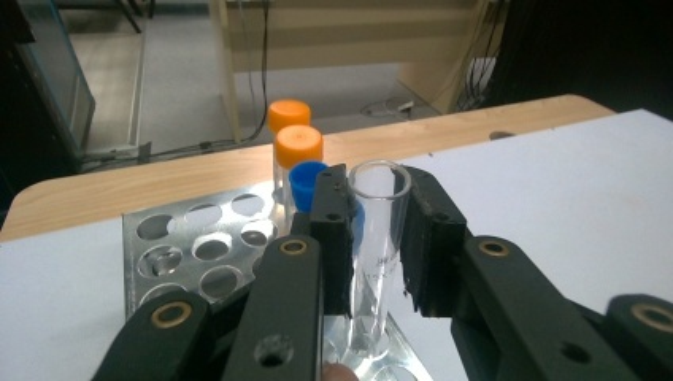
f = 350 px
(1) Which is nearest the camera out of pixel <203, 61> and the metal rack at <183, 238>?
[A] the metal rack at <183, 238> [B] pixel <203, 61>
Solution: A
(2) Let me know the depth of pixel <540, 164>.
[A] 0.385 m [B] 0.750 m
Solution: A
(3) Is it pixel <310, 76> or pixel <469, 69> that's farther from the camera?
[A] pixel <469, 69> [B] pixel <310, 76>
Solution: B
